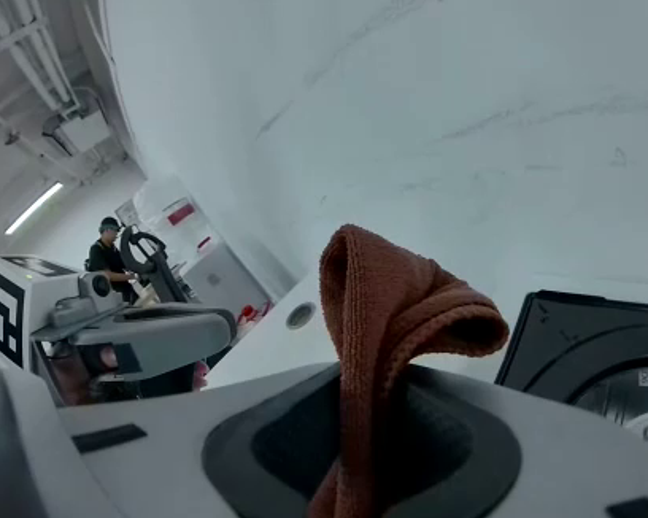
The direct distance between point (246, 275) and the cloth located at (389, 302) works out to 138.7 centimetres.
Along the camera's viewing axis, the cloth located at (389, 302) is 9.1 centimetres out.
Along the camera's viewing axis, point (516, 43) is 8.1 centimetres out.
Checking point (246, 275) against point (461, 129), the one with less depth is point (461, 129).
